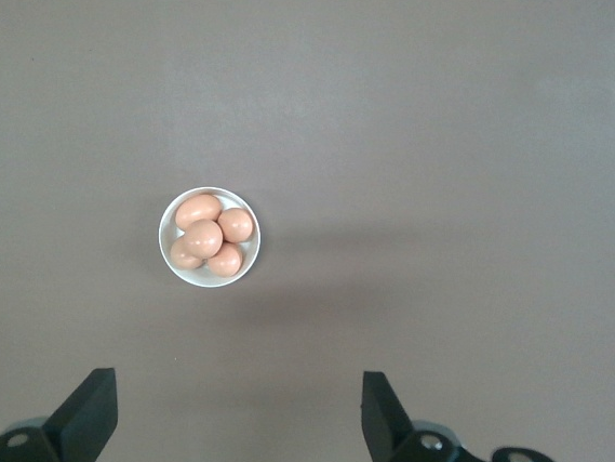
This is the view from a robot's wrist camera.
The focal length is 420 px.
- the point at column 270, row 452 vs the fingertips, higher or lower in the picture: lower
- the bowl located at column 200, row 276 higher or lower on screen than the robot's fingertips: higher
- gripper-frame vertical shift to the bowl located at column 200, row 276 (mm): down 36
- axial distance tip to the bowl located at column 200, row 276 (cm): 34
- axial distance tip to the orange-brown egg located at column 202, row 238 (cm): 30
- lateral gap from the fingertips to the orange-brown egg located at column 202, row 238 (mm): left 63
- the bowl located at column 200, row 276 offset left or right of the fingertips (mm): left 72
